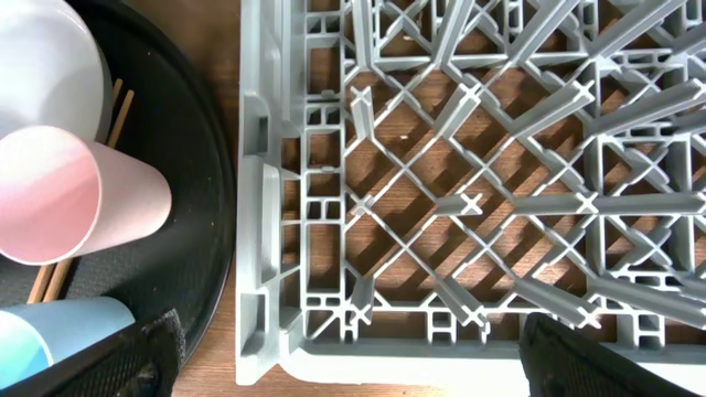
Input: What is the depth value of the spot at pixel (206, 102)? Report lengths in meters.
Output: 0.271 m
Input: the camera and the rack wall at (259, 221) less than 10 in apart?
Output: Yes
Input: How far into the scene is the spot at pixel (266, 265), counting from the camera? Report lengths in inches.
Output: 7.8 in
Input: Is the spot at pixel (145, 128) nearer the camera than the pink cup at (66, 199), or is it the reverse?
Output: The pink cup at (66, 199)
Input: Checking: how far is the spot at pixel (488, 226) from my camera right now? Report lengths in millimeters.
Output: 262 mm
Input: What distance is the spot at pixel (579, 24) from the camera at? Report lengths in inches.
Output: 9.7 in
